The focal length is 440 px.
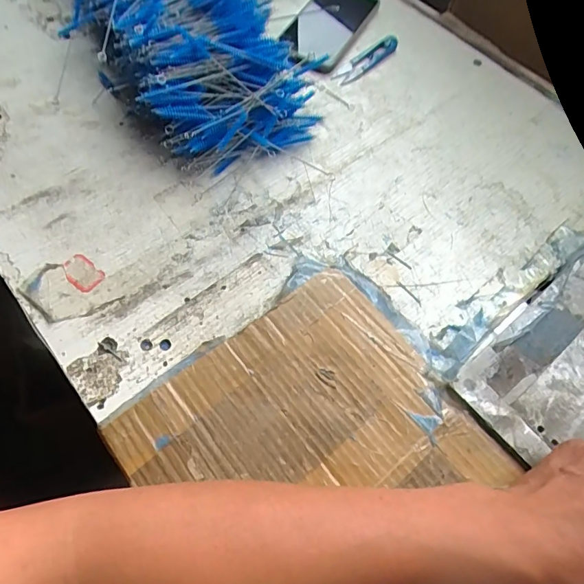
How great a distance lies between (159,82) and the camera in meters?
0.39

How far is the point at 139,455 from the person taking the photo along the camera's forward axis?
12.00 inches

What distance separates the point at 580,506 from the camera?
245mm

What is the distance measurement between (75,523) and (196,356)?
0.14 meters

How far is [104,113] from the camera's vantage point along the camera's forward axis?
0.45 m

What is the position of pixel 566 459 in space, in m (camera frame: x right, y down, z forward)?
(0.170, 0.104, 0.276)

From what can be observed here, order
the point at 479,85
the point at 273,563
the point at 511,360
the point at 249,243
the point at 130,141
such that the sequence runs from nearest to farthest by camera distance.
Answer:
the point at 273,563 < the point at 511,360 < the point at 249,243 < the point at 130,141 < the point at 479,85

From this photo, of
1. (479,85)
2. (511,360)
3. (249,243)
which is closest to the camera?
(511,360)

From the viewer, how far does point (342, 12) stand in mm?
580

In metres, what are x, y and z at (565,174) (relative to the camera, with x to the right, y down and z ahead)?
(0.285, -0.122, 0.462)

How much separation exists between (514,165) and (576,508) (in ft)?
1.12

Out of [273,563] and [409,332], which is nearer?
[273,563]

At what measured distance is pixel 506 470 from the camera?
12.17 inches

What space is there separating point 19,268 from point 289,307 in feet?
0.74

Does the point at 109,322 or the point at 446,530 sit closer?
the point at 446,530

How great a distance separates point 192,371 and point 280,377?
0.07 m

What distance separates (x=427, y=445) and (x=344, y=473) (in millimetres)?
63

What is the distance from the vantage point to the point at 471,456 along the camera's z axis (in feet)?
1.03

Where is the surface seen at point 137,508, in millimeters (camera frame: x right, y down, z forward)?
(-81, 114, 233)

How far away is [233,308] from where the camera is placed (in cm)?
36.3

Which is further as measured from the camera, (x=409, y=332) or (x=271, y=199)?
(x=271, y=199)

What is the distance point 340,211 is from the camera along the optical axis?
418 millimetres

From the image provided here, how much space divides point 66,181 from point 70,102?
118mm
